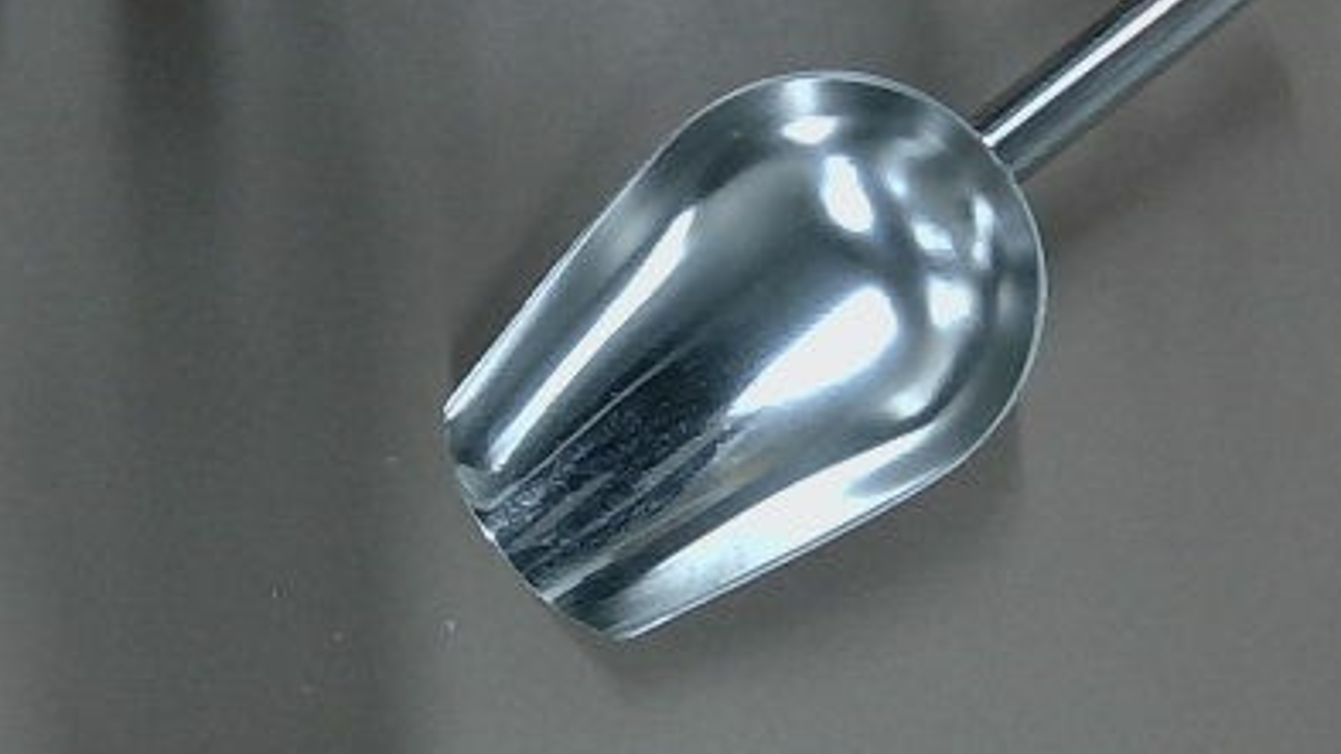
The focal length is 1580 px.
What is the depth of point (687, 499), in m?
0.368
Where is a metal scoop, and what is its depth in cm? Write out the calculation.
Pixel: (796, 319)
Endpoints: (786, 78), (1039, 331)
Apparent span = √((1039 − 786)² + (331 − 78)²) = 358 px
True span ≈ 7.9 cm
Distance = focal length × true span / apparent span = 1580 × 7.9 / 358 = 34.9 cm
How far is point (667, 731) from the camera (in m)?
0.385
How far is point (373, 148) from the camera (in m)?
0.393
